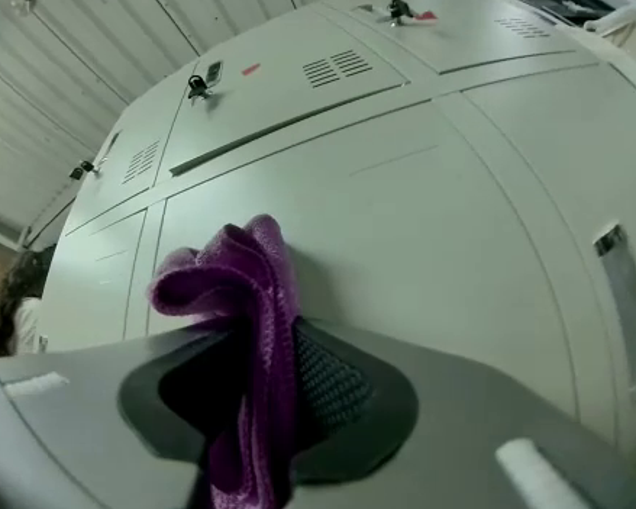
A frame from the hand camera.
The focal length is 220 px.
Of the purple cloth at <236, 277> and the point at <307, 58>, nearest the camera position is the purple cloth at <236, 277>.
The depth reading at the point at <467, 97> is 6 inches.
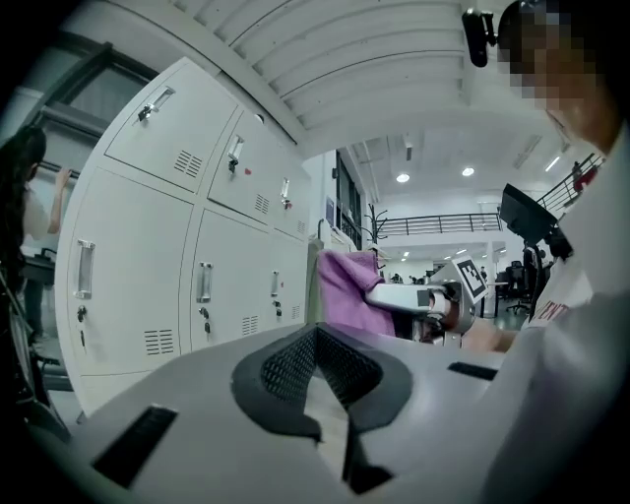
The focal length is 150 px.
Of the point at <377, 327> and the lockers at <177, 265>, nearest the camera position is the point at <377, 327>.
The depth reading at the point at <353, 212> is 197 inches.
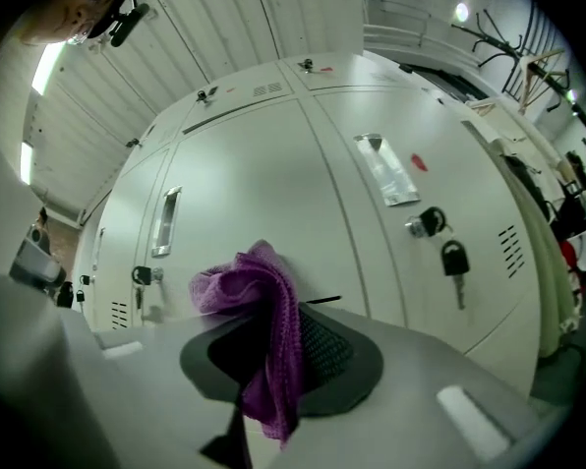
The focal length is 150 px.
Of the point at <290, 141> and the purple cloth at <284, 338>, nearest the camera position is the purple cloth at <284, 338>.
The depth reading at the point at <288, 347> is 4 inches.
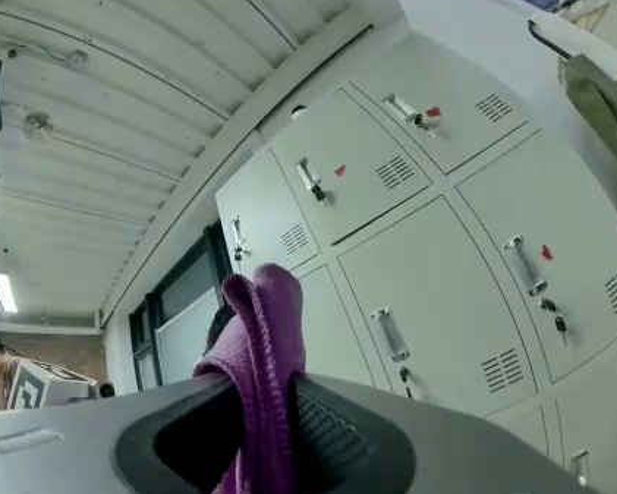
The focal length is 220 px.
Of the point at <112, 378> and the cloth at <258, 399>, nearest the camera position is the cloth at <258, 399>.
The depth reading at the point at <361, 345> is 18 inches.
